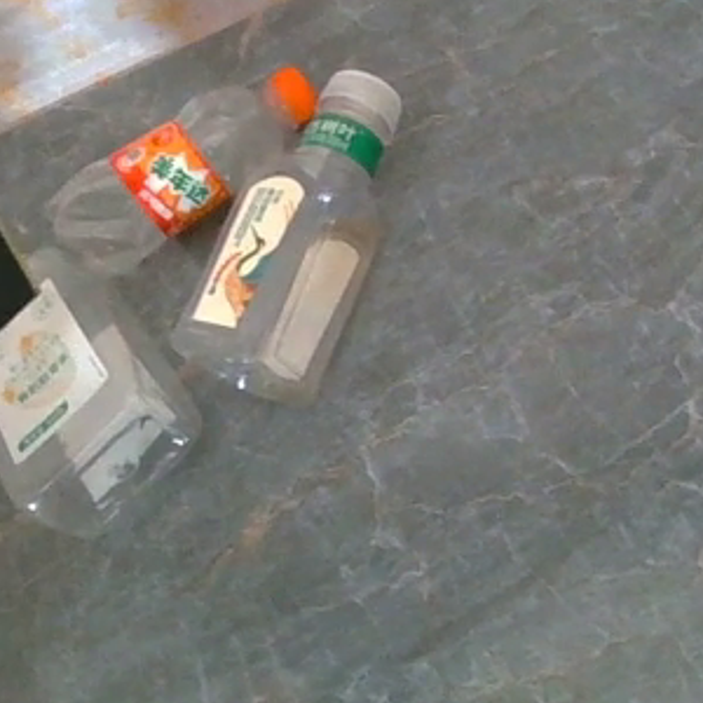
[request] Need depth of the orange cap near <289, 90> from the camera. (Unit: millimeters) A rough figure will do. Just the number.
[reply] 496
[request] Need depth of the white-capped bottle near <263, 322> from the camera. (Unit: millimeters) A rough figure will do. Just the number.
[reply] 397
[request] Along its longest axis, how long is the white-capped bottle near <263, 322>? (Unit: millimeters) A rough figure will do. Just the number.
[reply] 163
[request] For a 50 mm opening, is the white-capped bottle near <263, 322> narrow enough?
[reply] Nope.
